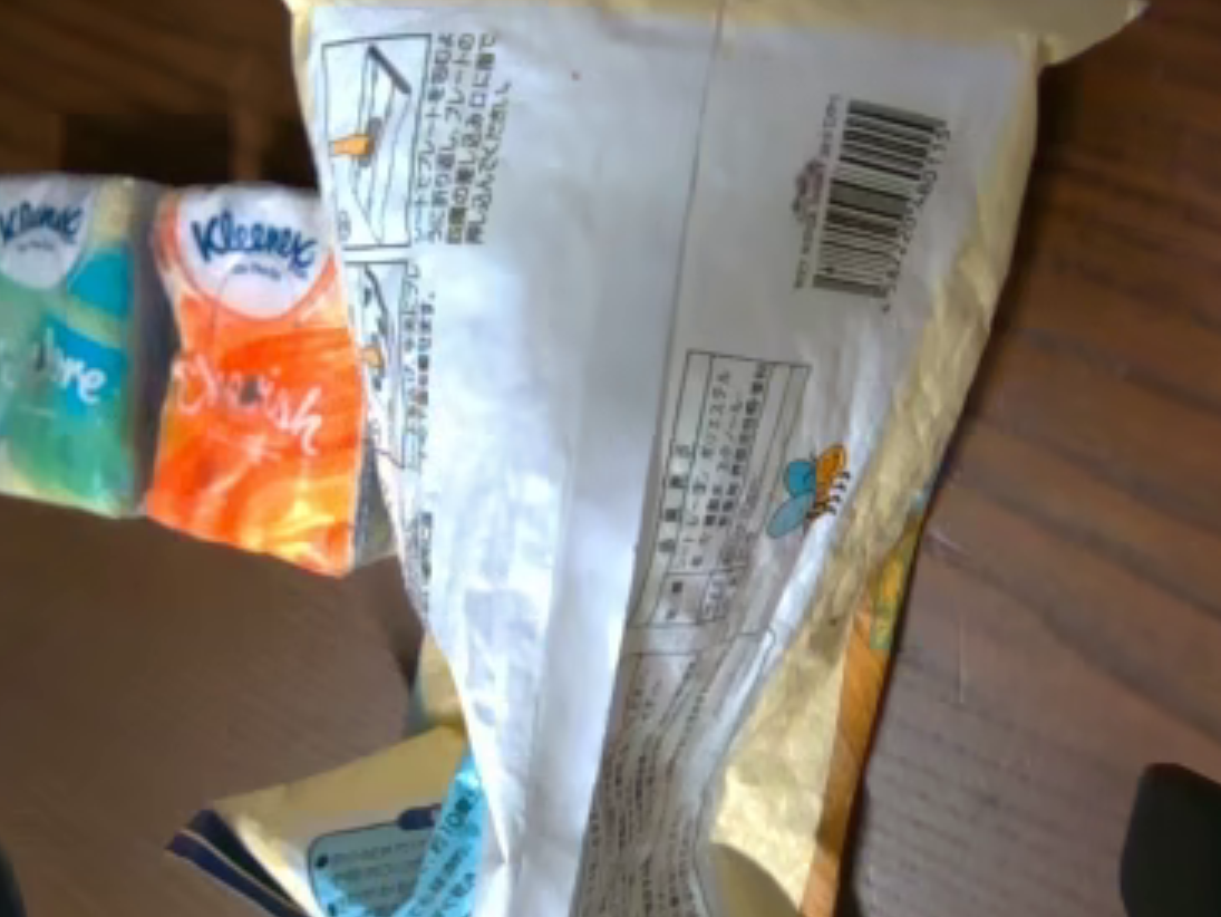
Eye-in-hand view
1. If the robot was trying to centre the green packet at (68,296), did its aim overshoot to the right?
Yes
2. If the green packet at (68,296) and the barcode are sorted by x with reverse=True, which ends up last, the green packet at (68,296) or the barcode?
The green packet
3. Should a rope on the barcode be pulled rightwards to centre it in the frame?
No
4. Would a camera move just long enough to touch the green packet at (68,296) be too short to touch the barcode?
No
